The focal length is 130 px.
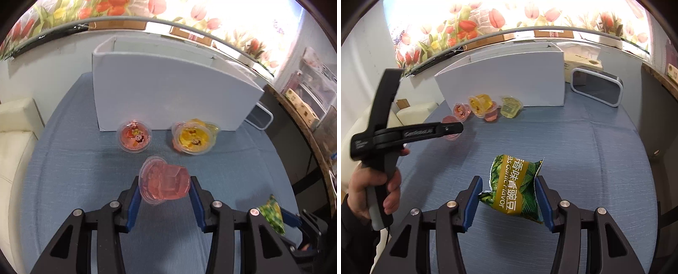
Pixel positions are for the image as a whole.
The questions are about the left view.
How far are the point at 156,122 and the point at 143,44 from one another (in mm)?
217

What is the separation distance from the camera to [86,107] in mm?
206

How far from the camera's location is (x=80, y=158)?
148 millimetres

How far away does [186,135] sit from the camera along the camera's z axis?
150 mm

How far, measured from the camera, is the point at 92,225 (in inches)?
2.45

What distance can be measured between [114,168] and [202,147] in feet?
0.370

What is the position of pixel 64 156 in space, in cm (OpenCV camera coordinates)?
(-14.3, 1.5, 14.1)

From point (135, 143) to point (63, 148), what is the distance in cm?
11.4

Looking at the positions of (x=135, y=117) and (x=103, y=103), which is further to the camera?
(x=135, y=117)

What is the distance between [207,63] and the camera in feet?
1.028

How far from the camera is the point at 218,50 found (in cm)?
46.3

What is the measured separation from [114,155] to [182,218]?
4.70 inches

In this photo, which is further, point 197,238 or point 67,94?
point 67,94

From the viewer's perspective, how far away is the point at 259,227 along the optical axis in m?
0.051

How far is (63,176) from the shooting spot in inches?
4.91

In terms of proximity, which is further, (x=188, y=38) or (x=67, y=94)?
(x=188, y=38)

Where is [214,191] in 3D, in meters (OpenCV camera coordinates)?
(0.069, 0.065, 0.169)
